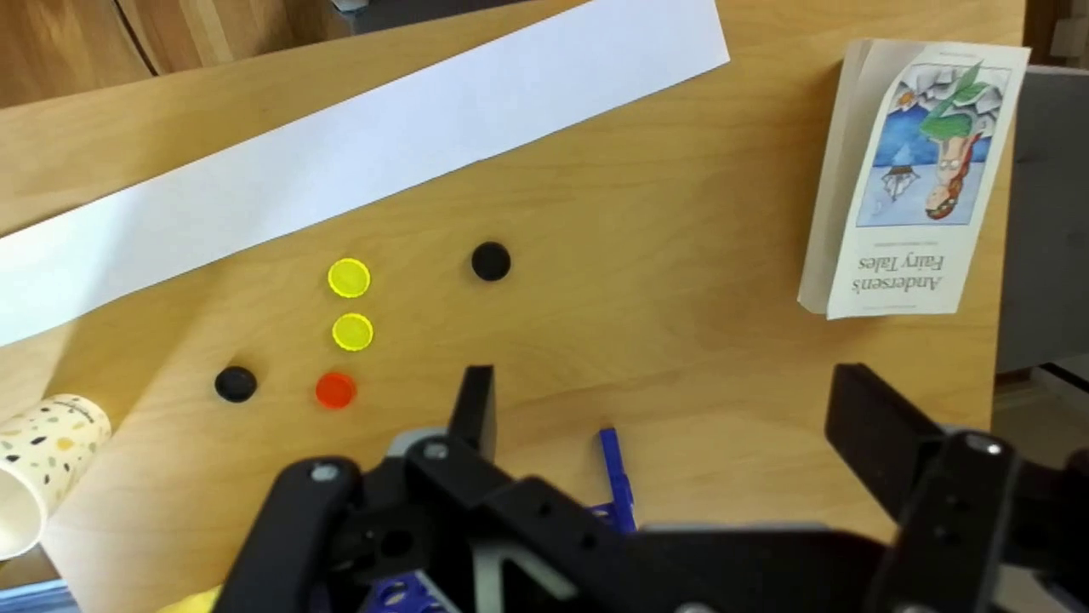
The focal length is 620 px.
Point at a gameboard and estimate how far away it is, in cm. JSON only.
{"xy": [619, 485], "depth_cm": 54.4}
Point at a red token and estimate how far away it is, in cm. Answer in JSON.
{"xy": [336, 390], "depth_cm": 54.4}
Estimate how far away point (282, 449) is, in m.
0.56
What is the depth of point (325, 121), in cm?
46.6
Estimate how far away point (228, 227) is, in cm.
48.8
